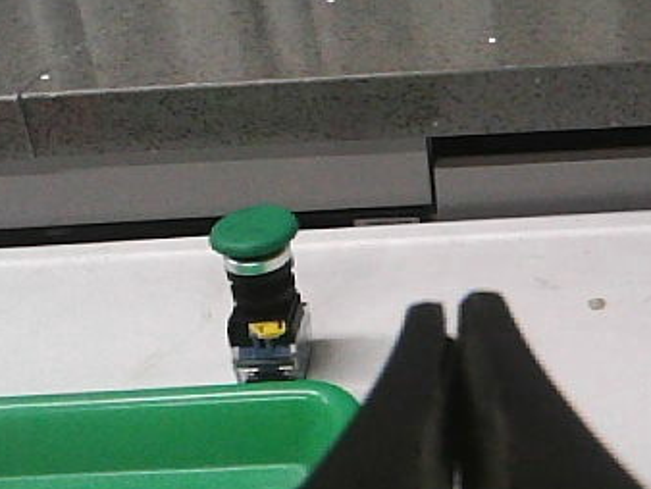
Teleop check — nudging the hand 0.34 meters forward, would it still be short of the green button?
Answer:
No
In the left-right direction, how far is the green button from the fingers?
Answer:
0.090 meters left
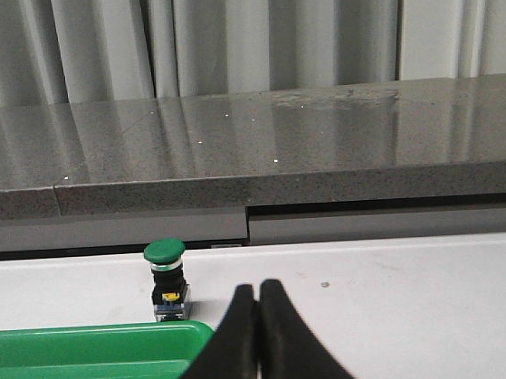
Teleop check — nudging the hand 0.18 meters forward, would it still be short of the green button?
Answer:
Yes
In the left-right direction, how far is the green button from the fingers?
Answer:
0.085 meters left
